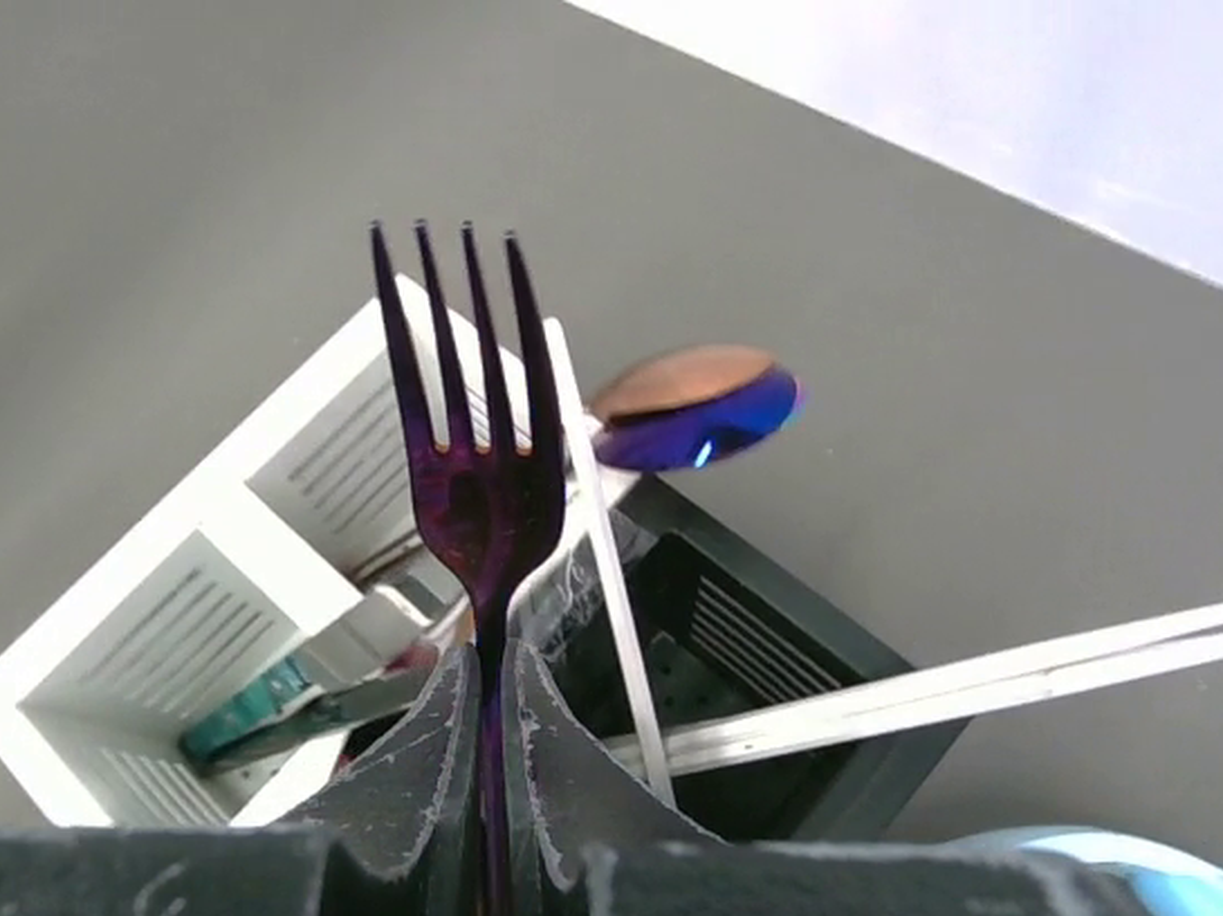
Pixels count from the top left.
Looking at this picture, how long is the purple-blue spoon in cm? Answer in JSON. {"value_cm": 4.9}
How do the purple-blue spoon and the iridescent purple fork compare, which is closer to the camera? Answer in JSON. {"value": "iridescent purple fork"}
Tell me the distance from the camera to the green-handled knife. (in cm) Answer in JSON. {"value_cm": 28.4}
Quick one: the black caddy at pixel <808, 674> or the white caddy at pixel <185, 649>, which is farther out from the camera? Answer in JSON. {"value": "white caddy"}
